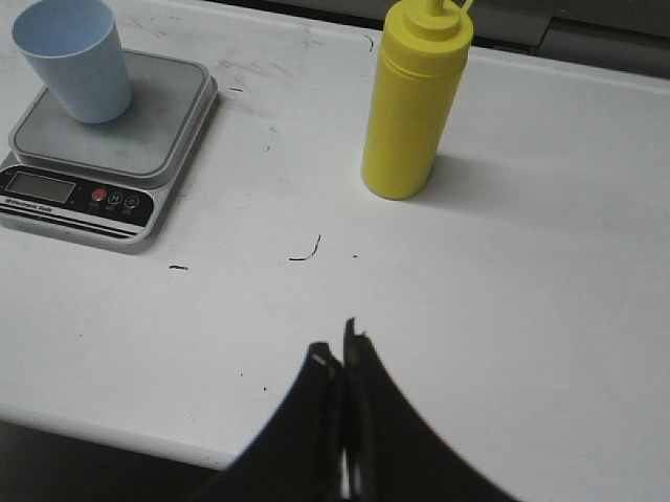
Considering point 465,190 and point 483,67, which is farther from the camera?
point 483,67

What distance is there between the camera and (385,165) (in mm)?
436

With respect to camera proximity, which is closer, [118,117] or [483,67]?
[118,117]

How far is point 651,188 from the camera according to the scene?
1.621ft

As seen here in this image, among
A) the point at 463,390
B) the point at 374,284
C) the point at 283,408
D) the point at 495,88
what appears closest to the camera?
the point at 283,408

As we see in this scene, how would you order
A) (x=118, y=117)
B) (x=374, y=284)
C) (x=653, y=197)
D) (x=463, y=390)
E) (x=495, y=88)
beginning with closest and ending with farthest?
(x=463, y=390) → (x=374, y=284) → (x=118, y=117) → (x=653, y=197) → (x=495, y=88)

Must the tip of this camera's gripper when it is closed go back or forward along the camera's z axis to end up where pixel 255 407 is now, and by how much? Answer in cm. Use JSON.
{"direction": "forward", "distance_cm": 25.6}

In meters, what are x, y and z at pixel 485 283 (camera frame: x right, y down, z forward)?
(0.129, 0.038, 0.434)

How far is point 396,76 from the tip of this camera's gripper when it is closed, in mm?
280

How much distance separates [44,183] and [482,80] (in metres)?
0.441

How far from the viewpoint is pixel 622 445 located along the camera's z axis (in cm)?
37.0

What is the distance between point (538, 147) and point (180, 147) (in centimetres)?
34.3

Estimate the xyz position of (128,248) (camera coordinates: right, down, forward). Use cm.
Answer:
(-16.9, 0.8, 43.0)

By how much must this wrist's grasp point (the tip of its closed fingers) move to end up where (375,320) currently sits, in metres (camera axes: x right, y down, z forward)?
(0.032, 0.033, 0.296)

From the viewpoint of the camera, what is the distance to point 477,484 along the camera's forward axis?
63 mm

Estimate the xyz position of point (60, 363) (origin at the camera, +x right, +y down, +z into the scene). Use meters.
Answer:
(-0.199, 0.091, 0.380)

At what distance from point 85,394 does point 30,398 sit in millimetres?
37

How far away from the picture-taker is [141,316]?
403mm

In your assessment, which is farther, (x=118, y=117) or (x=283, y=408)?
(x=118, y=117)

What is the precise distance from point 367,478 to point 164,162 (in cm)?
41.0

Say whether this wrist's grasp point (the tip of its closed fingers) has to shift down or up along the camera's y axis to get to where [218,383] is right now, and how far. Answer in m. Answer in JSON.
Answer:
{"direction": "down", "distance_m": 0.074}

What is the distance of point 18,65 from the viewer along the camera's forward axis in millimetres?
539

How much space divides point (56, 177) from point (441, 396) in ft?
1.189

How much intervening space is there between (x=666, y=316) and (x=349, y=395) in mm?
431

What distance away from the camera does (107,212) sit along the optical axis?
1.398 feet

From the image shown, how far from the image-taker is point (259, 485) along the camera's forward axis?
6.3 centimetres

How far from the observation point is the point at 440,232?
0.458 meters
